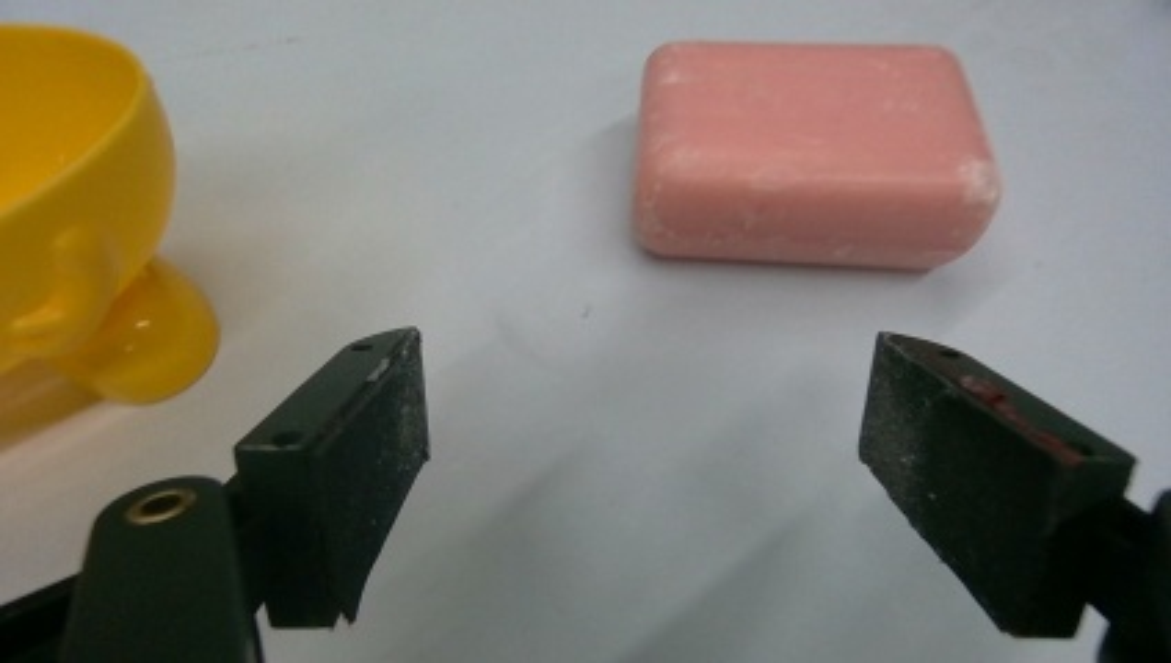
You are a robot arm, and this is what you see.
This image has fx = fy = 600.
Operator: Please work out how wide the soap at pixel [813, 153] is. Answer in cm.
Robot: roughly 7.4 cm
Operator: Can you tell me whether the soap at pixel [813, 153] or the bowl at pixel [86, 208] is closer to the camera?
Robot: It looks like the bowl is nearer.
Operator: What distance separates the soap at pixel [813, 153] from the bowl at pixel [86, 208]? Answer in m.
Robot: approx 0.134 m
